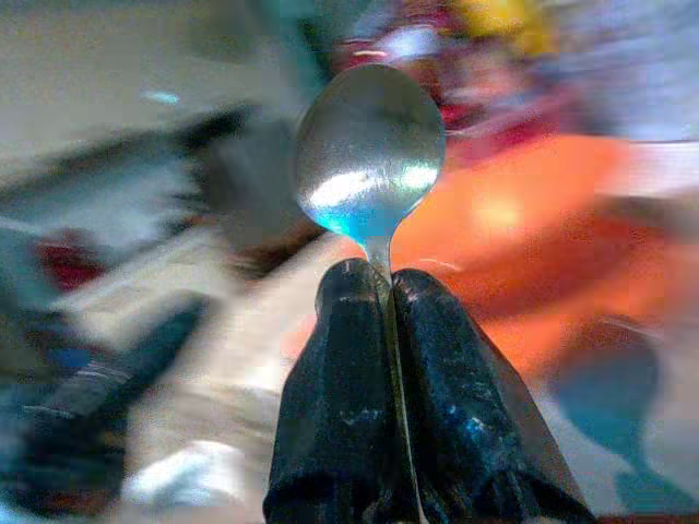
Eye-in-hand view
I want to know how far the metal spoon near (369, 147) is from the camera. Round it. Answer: The depth is 12 centimeters.
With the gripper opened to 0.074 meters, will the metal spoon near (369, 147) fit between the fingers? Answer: Yep
